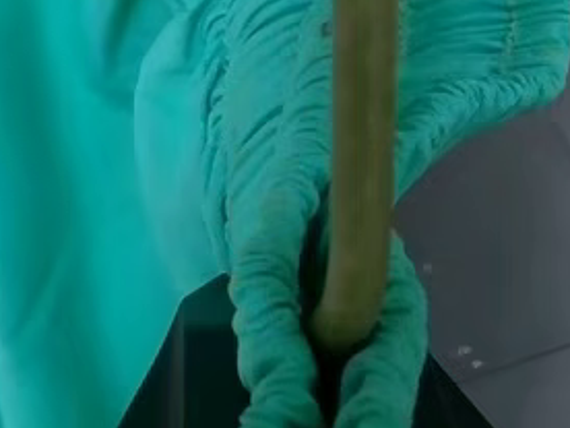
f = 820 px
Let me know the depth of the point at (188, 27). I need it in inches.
Estimated at 4.6 inches.

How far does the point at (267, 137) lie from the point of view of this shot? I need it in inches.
Maybe 3.5 inches.

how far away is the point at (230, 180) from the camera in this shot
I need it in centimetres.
The camera is 9.0 centimetres from the point at (230, 180).

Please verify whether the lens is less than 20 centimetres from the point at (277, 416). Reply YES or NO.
YES.

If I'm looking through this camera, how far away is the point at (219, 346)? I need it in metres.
Depth: 0.065 metres.

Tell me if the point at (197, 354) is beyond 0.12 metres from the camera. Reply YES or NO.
NO.

